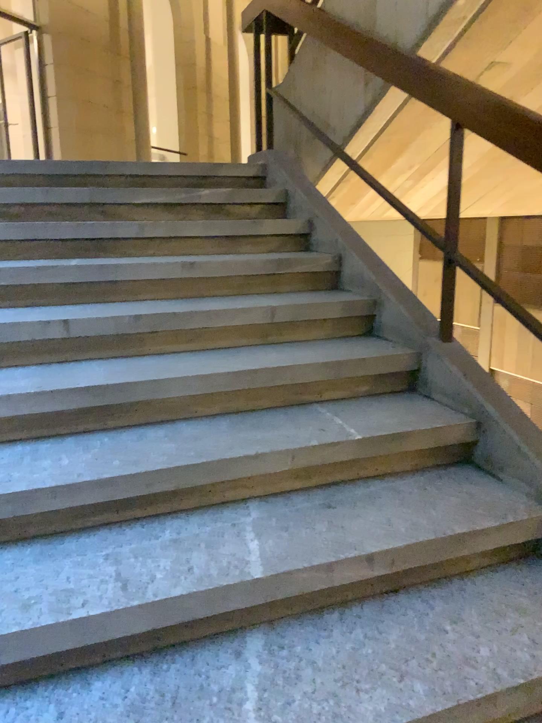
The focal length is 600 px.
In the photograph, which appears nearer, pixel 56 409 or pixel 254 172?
pixel 56 409

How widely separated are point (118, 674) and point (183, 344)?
1.15 m

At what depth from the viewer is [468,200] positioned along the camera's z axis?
359 centimetres

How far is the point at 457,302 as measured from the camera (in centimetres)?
204

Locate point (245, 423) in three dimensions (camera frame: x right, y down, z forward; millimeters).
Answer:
(-75, 216, 1848)

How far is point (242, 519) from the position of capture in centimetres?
157

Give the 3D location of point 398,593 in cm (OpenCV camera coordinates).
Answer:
(32, 59, 149)

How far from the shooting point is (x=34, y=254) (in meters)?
2.39

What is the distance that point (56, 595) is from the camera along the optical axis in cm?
125

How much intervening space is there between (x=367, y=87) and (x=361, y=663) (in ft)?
7.70

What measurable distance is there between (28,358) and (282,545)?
108 centimetres

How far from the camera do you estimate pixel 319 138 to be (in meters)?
2.87

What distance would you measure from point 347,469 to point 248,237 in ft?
4.83

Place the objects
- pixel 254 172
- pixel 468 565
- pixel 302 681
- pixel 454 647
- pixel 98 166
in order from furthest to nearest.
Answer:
pixel 254 172
pixel 98 166
pixel 468 565
pixel 454 647
pixel 302 681

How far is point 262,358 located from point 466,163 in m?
2.19

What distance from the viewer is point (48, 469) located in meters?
1.51

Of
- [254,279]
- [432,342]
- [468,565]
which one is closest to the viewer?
[468,565]

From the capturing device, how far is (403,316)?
223 cm

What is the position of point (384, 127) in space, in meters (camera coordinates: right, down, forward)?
(0.54, -1.07, 2.84)

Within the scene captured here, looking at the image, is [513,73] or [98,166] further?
[98,166]

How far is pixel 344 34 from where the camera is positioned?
2.45 m

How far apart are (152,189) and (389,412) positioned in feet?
5.69

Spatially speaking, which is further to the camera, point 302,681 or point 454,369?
point 454,369
